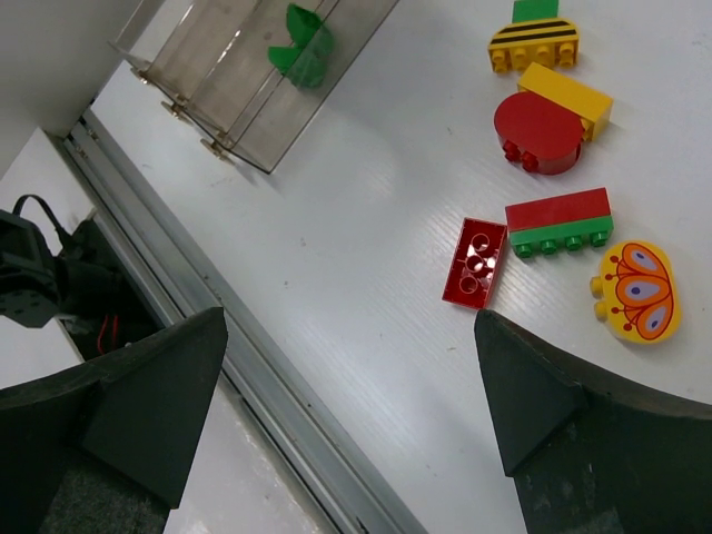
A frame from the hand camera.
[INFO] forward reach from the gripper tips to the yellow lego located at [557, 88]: 21 centimeters
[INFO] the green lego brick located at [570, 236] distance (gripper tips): 20 centimeters
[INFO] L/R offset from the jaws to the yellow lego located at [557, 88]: Right by 14 centimeters
